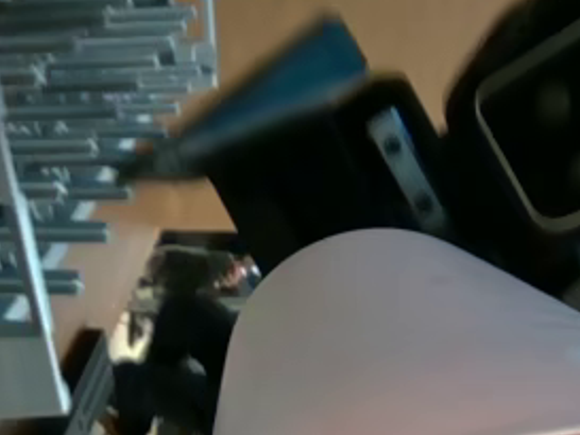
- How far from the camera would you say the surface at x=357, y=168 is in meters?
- 0.223 meters
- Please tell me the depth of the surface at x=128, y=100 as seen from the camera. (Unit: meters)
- 0.436 meters
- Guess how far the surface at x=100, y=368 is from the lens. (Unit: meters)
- 0.595 meters
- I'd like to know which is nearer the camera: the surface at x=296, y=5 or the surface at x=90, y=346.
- The surface at x=90, y=346
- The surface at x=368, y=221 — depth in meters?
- 0.221 meters
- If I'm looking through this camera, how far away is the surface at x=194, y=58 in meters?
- 0.696 meters
